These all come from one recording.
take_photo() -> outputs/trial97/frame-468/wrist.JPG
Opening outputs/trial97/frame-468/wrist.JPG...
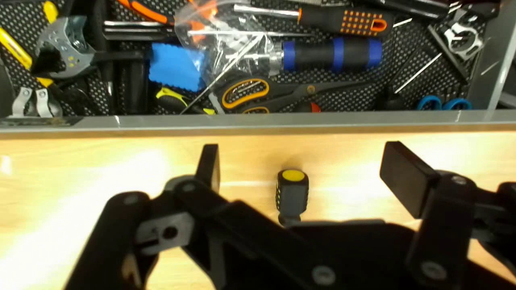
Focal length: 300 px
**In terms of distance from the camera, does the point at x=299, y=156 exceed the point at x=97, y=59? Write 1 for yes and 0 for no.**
0

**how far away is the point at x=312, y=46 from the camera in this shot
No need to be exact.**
About 409 millimetres.

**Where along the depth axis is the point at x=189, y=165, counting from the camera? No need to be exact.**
About 297 millimetres.

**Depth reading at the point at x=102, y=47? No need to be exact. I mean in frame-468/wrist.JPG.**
About 388 millimetres.

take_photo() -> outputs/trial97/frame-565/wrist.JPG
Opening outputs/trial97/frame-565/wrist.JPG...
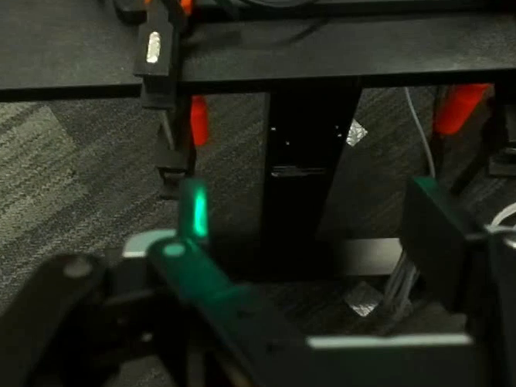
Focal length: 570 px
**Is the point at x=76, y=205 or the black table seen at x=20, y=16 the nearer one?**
The black table seen at x=20, y=16.

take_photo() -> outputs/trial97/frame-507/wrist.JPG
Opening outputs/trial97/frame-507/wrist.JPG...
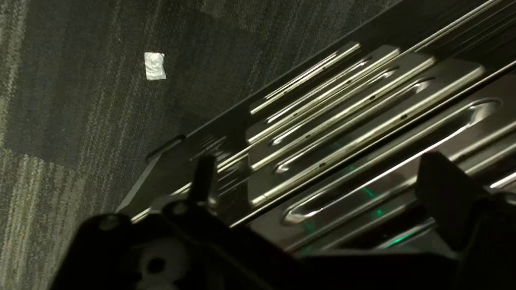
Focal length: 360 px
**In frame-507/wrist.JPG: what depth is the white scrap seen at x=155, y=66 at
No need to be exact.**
About 956 millimetres.

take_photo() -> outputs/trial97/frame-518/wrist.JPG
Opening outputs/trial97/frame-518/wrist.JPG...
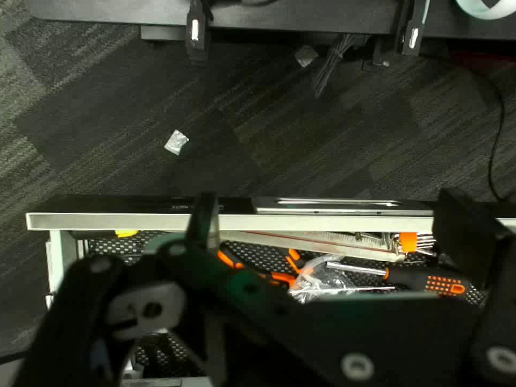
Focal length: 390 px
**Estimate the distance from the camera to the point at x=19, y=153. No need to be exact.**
About 1254 millimetres.

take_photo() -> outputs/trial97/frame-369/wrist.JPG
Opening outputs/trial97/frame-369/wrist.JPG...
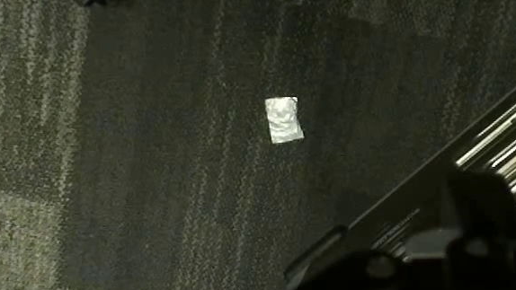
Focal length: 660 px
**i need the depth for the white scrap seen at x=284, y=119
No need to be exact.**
About 1081 millimetres.

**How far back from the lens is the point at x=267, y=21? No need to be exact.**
About 1070 millimetres.

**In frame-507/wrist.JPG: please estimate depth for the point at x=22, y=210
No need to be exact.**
About 1061 millimetres.

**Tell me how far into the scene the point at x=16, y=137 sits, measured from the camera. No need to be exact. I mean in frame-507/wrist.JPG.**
About 1010 millimetres.

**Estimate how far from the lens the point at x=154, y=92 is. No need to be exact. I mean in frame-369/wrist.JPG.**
About 1126 millimetres.

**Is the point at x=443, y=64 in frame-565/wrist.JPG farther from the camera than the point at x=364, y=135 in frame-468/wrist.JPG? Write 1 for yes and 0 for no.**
1

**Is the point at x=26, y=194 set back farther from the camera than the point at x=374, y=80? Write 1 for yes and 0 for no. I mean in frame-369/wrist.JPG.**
1

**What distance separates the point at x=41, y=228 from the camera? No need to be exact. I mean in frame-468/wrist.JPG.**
About 327 millimetres.

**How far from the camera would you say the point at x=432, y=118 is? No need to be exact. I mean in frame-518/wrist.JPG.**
About 1341 millimetres.

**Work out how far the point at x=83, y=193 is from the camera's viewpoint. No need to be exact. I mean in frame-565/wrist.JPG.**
About 1296 millimetres.

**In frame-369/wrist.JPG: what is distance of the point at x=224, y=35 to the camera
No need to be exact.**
About 1090 millimetres.

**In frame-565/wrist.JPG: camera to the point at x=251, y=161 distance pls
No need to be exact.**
About 1323 millimetres.

